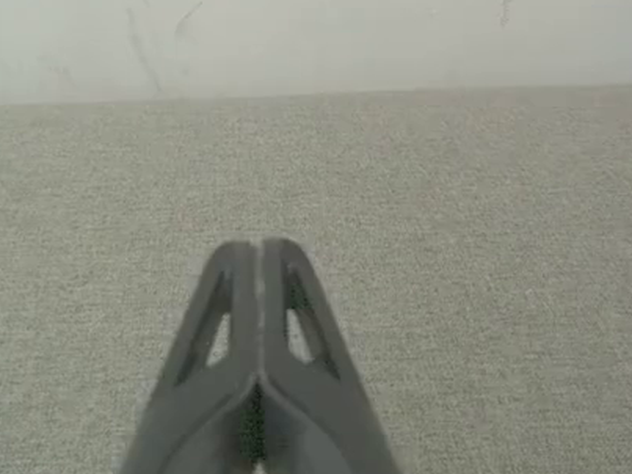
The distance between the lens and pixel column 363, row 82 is 60cm.
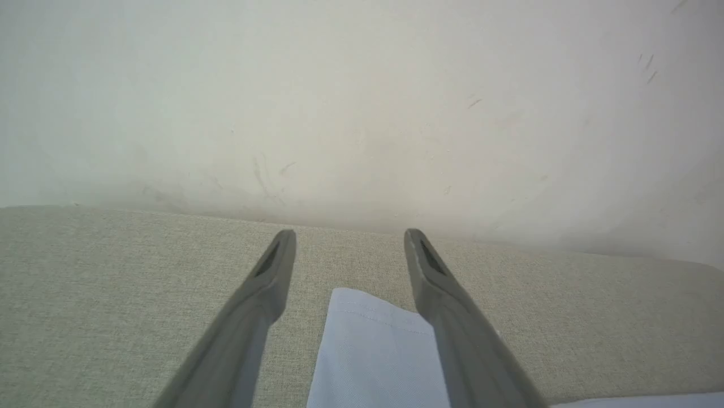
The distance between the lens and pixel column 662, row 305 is 32cm.
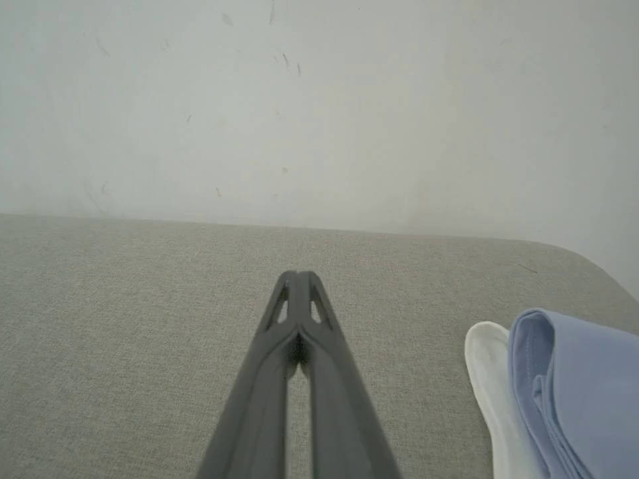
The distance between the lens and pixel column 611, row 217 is 56cm.
